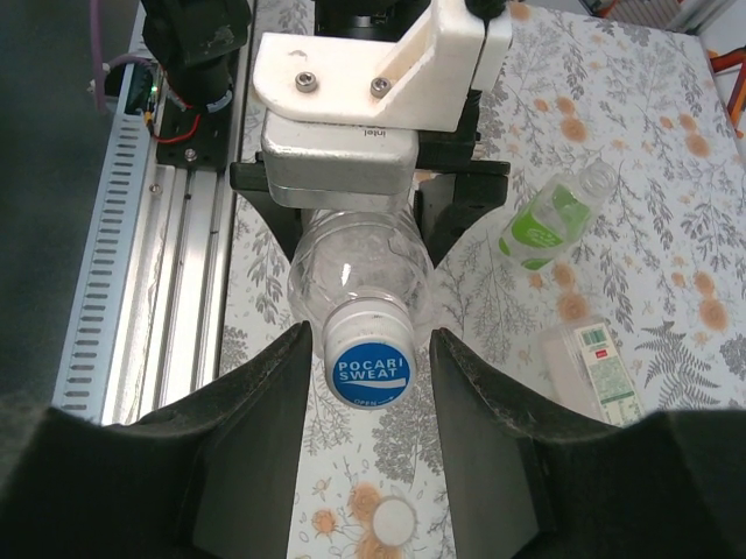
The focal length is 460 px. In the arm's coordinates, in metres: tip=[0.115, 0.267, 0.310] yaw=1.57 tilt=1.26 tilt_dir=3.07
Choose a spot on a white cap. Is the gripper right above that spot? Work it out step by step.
White cap: at (368, 332)
Spot straight below the gripper: (369, 336)
Offset right in the image ≈ -0.003 m
Offset up in the image ≈ -0.002 m
Image right, in the arm's axes = (cos(yaw), sin(yaw)) = (cos(1.57), sin(1.57)) = (0.001, 1.000)
Image up, in the arm's axes = (-sin(yaw), cos(yaw)) = (-1.000, 0.001)
Move = offset right * image right + offset up * image up = -0.003 * (0.001, 1.000) + (-0.002) * (-1.000, 0.001) = (0.002, -0.003) m
Goal = tip + move = (0.115, 0.267) + (0.002, -0.003) = (0.117, 0.264) m
Length of the move = sqrt(0.002^2 + (-0.003)^2) = 0.004 m
Lined up (within 0.02 m)? 0.004 < 0.02, so yes
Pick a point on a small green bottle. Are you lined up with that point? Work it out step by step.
Small green bottle: at (555, 218)
Spot straight below the gripper: (369, 336)
Offset right in the image ≈ 0.212 m
Offset up in the image ≈ 0.173 m
Image right, in the arm's axes = (cos(yaw), sin(yaw)) = (cos(1.57), sin(1.57)) = (0.001, 1.000)
Image up, in the arm's axes = (-sin(yaw), cos(yaw)) = (-1.000, 0.001)
Move = offset right * image right + offset up * image up = 0.212 * (0.001, 1.000) + 0.173 * (-1.000, 0.001) = (-0.173, 0.212) m
Goal = tip + move = (0.115, 0.267) + (-0.173, 0.212) = (-0.058, 0.479) m
Length of the move = sqrt((-0.173)^2 + 0.212^2) = 0.274 m
Lined up (within 0.02 m)? 0.274 >= 0.02, so no
